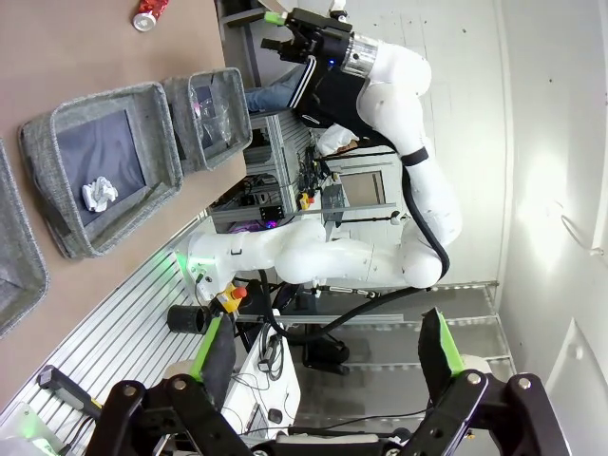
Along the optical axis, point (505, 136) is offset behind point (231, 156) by 87 in.
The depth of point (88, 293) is 19 in.
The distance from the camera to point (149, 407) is 3 in.
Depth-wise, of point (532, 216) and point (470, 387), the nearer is point (470, 387).
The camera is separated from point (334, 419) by 118 in.
